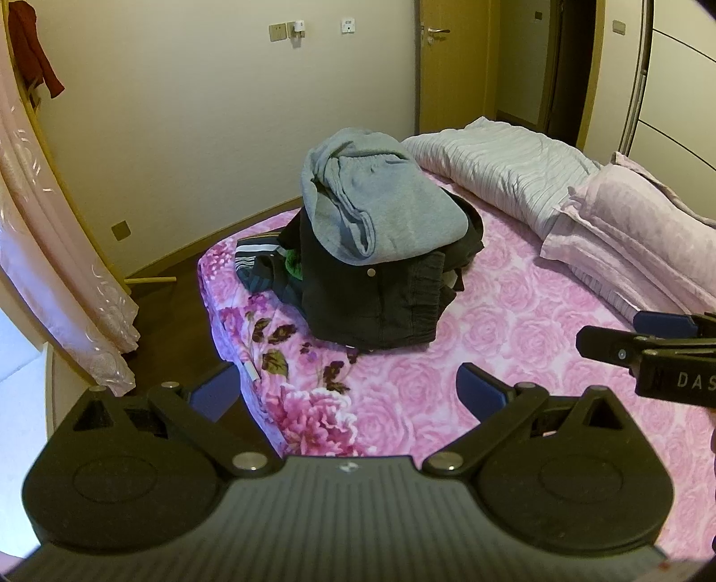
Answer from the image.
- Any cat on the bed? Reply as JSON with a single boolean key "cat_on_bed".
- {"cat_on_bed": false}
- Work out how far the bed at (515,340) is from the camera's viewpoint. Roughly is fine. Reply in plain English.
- In camera coordinates, the bed at (515,340) has a depth of 63 centimetres.
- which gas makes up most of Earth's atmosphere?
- Nitrogen
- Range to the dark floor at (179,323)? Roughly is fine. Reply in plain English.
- The z-distance from the camera to the dark floor at (179,323) is 133 centimetres.
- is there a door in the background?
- Yes, there is.
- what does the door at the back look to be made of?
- It looks like it's made of wood.
